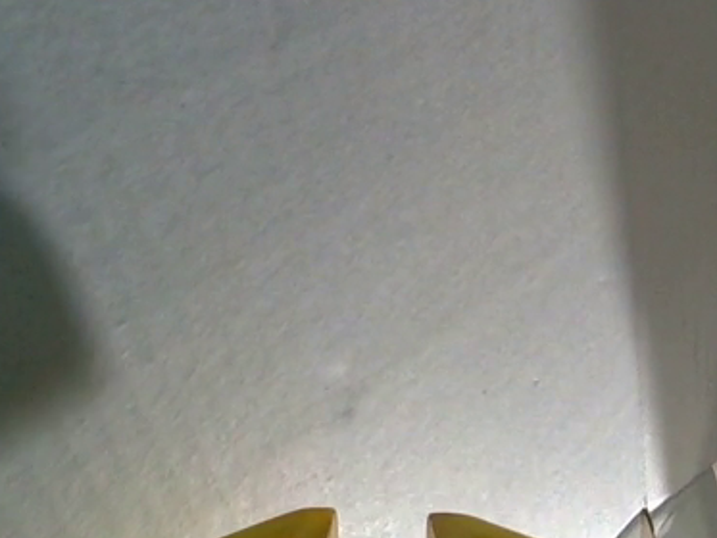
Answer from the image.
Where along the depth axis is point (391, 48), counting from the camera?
9.8 cm.
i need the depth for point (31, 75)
7.2 cm.
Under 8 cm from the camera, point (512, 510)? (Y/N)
N.
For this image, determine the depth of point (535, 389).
14.1 cm.
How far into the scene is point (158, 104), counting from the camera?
8.1 cm.
